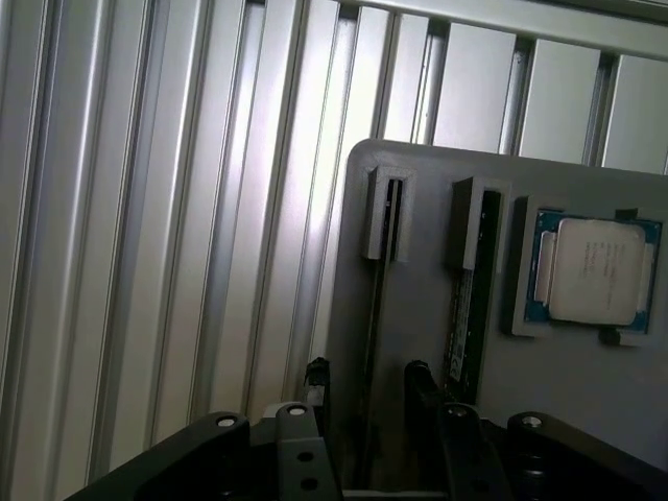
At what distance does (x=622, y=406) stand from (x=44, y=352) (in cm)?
25.3

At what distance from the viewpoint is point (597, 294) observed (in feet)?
0.54

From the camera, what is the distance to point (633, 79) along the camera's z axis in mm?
181

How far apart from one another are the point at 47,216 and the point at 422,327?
0.16m

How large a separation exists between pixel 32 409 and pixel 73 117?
12.5cm

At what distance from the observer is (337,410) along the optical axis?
174mm

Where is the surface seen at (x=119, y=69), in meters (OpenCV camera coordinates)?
(-0.089, -0.078, 0.170)

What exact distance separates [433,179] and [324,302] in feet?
0.23

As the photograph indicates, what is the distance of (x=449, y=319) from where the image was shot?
175 mm

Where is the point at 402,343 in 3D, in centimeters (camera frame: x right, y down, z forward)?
(2.9, 3.8, 17.4)

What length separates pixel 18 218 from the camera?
169 mm

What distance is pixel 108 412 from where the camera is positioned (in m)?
0.17

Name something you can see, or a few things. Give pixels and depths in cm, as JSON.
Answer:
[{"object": "gray holder tray", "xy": [427, 314], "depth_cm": 17.4}, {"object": "CPU", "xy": [597, 269], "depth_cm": 16.4}, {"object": "ram", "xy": [378, 303], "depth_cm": 16.4}]

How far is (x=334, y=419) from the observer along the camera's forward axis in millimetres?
175

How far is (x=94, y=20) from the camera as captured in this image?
16.8cm
